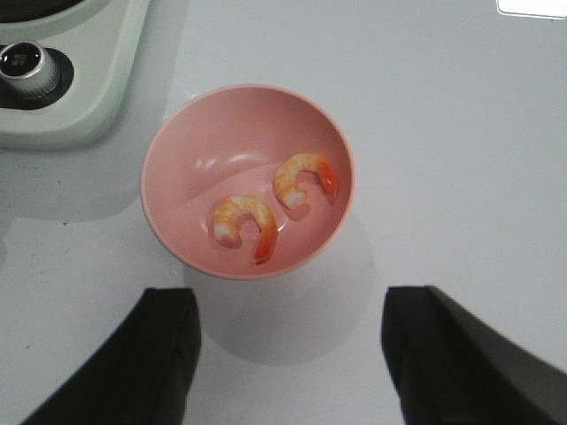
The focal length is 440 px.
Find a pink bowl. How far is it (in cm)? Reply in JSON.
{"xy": [221, 148], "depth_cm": 32.2}
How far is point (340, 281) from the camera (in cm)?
30.9
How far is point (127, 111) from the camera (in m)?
0.362
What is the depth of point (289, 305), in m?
0.303
